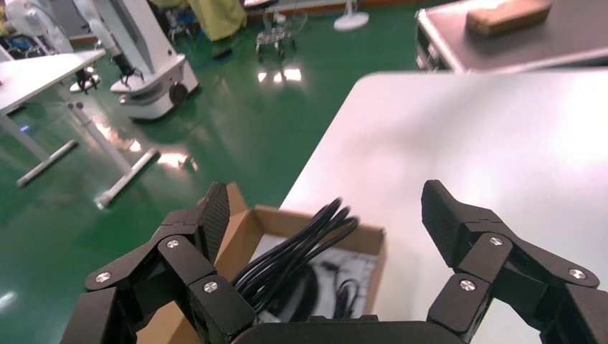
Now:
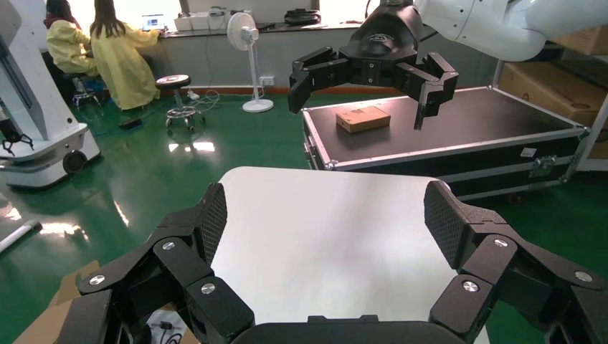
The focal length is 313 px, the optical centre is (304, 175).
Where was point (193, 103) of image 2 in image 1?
[281, 26]
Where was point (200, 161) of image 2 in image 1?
[292, 89]
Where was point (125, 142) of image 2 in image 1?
[218, 74]
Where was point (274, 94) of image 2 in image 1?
[368, 7]
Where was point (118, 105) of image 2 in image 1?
[208, 36]
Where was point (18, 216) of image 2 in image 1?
[138, 148]
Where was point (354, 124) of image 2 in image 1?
[495, 24]
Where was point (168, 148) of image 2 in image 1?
[257, 78]
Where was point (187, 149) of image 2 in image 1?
[276, 78]
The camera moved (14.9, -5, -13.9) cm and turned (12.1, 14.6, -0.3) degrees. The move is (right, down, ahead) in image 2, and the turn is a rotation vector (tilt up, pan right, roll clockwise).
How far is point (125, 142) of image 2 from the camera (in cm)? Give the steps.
Same point in image 1: (218, 74)
Lens distortion: small
Corrected for the turn = (218, 74) rotated by (-12.1, -14.6, 0.3) degrees = (130, 136)
Disparity in y = 136 - 142 = -6 px, too small to triangulate
Depth ≈ 264.7 cm
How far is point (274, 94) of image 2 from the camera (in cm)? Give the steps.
Same point in image 1: (368, 7)
Lens distortion: small
Corrected for the turn = (368, 7) rotated by (-12.1, -14.6, 0.3) degrees = (286, 87)
Disparity in x = 286 - 274 = 12 px
Pixels from centre = 286 - 304 = -18 px
Depth = (focal length × move right - pixels from centre × move ahead) / disparity = (313 × 14.9 - (-18) × (-13.9)) / 12 = (4663.7 - 250.2) / 12 = 4413.5 / 12 = 367.8 cm
